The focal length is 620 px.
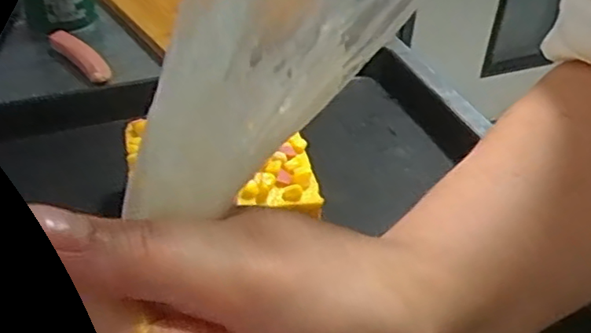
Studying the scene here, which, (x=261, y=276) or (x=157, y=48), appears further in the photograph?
(x=157, y=48)

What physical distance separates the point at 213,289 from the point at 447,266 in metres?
0.080

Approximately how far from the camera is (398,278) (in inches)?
7.31

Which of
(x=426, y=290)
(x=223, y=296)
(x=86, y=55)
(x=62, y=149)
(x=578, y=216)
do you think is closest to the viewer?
(x=223, y=296)

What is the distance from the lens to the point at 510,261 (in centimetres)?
21.0

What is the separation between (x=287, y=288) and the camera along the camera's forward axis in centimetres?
15.9

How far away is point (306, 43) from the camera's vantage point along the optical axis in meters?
0.170

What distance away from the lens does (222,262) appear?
0.523 ft

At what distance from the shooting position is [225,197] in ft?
0.589

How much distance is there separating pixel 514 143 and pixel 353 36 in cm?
11.7

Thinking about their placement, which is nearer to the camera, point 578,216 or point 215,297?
point 215,297

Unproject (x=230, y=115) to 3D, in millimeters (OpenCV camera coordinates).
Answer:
(-17, -14, 168)

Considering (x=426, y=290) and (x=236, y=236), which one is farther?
(x=426, y=290)

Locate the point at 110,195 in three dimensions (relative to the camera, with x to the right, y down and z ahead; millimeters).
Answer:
(-164, 25, 550)

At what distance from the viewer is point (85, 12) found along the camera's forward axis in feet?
2.137

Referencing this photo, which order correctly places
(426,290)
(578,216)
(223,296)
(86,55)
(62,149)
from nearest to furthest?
(223,296) < (426,290) < (578,216) < (62,149) < (86,55)

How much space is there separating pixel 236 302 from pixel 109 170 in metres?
0.413

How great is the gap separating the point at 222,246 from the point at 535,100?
0.613ft

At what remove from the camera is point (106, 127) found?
0.522 metres

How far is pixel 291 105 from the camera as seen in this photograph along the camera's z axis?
0.578 feet

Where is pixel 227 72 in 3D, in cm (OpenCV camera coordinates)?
(-1.7, -2.4, 15.9)

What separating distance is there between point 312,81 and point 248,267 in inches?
2.17

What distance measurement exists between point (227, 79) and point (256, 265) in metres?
0.048
